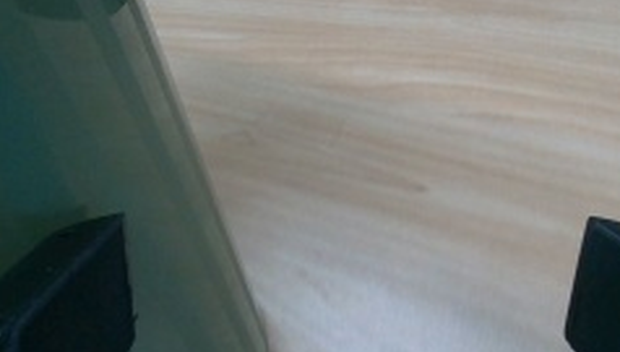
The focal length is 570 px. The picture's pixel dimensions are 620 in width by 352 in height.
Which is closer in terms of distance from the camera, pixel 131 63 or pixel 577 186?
pixel 131 63

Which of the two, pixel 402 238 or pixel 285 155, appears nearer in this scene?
pixel 402 238

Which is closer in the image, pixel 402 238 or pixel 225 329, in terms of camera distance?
pixel 225 329

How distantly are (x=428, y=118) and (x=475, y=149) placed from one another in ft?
0.10

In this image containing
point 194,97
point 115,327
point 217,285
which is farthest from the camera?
point 194,97

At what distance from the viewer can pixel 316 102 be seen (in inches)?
11.75

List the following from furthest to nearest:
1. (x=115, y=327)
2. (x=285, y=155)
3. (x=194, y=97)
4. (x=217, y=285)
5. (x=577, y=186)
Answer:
(x=194, y=97), (x=285, y=155), (x=577, y=186), (x=217, y=285), (x=115, y=327)

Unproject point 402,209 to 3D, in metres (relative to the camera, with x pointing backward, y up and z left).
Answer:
(-0.233, -0.014, -0.038)

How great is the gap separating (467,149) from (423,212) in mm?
39

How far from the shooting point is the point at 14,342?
0.06 m

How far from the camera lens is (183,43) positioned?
37.8cm

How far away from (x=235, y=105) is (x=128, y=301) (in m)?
0.23

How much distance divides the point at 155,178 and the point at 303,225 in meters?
0.14

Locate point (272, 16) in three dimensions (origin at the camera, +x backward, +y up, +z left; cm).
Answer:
(-37.5, 10.2, 2.5)

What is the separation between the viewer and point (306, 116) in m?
0.29

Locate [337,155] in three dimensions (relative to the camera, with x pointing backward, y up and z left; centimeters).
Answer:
(-26.6, 0.9, -1.3)

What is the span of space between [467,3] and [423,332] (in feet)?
0.69

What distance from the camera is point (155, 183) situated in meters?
0.10

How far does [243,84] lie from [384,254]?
150 millimetres

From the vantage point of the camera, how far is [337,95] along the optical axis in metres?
0.30

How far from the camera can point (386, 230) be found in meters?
0.23

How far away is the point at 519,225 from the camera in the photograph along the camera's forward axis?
214mm

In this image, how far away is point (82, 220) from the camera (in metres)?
0.09
